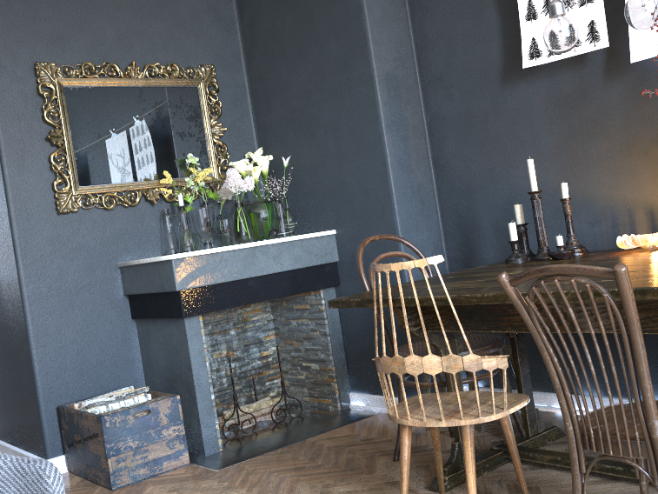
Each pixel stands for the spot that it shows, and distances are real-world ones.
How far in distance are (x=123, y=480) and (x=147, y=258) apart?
1.03 m

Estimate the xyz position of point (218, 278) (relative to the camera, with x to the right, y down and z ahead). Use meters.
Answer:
(-0.53, 0.15, 3.70)

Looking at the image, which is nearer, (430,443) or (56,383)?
(430,443)

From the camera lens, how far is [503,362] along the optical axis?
224 centimetres

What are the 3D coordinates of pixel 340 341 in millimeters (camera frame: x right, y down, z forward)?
(61, 512, 4198)

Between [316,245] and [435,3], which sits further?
[316,245]

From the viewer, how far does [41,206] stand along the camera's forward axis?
12.5 feet

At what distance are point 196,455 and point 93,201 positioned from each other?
1384 mm

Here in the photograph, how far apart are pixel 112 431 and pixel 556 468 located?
184cm

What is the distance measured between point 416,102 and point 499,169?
0.59 metres

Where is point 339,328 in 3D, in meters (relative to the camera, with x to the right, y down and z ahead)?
(0.06, 0.44, 4.20)

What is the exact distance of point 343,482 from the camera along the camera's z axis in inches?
118

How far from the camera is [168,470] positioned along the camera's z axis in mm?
3483

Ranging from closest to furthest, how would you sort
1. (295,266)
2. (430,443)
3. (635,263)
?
1. (635,263)
2. (430,443)
3. (295,266)

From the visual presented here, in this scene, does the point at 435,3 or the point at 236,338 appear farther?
the point at 236,338

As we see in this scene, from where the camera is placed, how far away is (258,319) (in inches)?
177

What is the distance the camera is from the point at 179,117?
14.1ft

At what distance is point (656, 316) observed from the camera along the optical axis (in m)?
2.06

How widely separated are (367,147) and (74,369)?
1844mm

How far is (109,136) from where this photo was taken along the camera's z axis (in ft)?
13.2

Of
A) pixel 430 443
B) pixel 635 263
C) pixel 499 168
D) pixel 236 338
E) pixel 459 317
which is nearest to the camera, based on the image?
pixel 635 263

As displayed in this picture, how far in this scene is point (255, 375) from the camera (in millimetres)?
4446

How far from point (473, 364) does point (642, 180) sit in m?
1.37
